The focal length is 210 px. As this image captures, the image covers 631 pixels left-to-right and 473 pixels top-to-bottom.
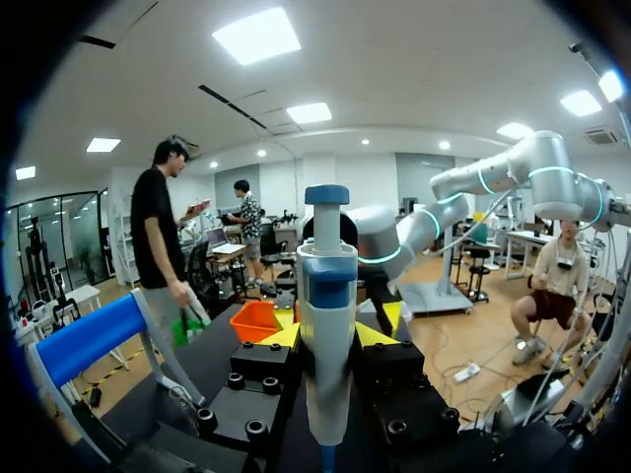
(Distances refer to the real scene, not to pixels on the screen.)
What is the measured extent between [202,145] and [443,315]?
477.3 cm

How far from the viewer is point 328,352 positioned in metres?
0.086

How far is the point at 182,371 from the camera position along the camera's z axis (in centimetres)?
29.7

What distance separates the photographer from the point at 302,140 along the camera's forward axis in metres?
3.763

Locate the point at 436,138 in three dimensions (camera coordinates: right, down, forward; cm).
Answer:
(223.4, -217.9, 338.8)

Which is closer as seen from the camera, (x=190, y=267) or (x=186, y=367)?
(x=186, y=367)

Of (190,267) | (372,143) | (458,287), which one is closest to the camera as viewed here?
(190,267)

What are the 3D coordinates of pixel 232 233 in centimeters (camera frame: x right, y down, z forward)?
(-226.8, -32.3, 473.9)

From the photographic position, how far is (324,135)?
11.640 ft

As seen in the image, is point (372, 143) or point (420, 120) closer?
point (420, 120)

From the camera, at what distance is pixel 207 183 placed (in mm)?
5544

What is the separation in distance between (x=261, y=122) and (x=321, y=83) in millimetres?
1394

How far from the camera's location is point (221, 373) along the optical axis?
412mm

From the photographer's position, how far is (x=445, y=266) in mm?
2144

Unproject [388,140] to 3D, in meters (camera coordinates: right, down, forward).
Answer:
(1.334, -2.231, 3.862)

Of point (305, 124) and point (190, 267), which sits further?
point (305, 124)

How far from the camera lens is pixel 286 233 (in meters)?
4.021

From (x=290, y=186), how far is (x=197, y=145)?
270.1 centimetres

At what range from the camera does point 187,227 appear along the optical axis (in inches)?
91.88

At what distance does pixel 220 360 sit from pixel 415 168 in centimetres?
557.8

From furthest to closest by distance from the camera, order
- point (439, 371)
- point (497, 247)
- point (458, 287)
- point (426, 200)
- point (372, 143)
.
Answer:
point (426, 200)
point (372, 143)
point (458, 287)
point (497, 247)
point (439, 371)

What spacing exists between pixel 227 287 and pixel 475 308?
3.127m

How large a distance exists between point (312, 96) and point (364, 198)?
3.219m
